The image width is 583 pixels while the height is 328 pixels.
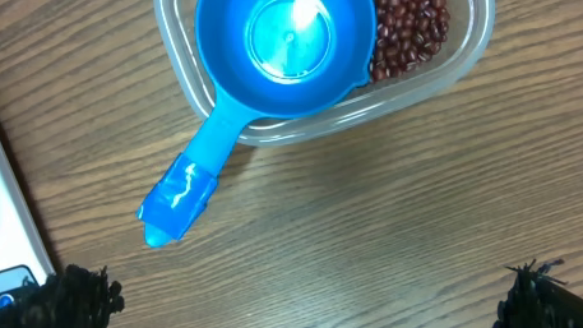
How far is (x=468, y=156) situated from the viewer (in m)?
0.277

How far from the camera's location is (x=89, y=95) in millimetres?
284

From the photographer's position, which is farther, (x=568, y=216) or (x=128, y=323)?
(x=128, y=323)

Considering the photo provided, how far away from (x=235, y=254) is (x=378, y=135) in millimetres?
131

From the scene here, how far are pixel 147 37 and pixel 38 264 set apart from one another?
17.0 cm

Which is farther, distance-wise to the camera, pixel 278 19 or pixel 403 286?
pixel 403 286

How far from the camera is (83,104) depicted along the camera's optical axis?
285 millimetres

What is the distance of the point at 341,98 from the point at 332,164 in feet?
0.309

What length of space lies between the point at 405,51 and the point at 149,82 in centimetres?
16.7

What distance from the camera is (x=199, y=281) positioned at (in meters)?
0.307

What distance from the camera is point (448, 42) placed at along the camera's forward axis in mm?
216

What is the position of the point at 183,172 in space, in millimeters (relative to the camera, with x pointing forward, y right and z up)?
(209, -54, -4)

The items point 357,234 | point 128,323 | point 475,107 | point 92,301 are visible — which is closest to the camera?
point 92,301

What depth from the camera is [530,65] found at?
263 mm

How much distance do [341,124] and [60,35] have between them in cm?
20.3

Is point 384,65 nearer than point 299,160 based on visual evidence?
Yes

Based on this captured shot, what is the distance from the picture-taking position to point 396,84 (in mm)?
202

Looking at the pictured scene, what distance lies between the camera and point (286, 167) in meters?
0.286

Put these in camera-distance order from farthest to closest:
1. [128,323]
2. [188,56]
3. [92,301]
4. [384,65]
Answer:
[128,323], [384,65], [188,56], [92,301]

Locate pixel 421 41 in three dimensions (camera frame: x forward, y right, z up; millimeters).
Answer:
(223, 72, 68)

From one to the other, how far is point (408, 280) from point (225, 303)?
13.4 cm

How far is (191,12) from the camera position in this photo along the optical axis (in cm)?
20.4

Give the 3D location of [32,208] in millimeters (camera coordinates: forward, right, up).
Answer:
(302, -184, -31)
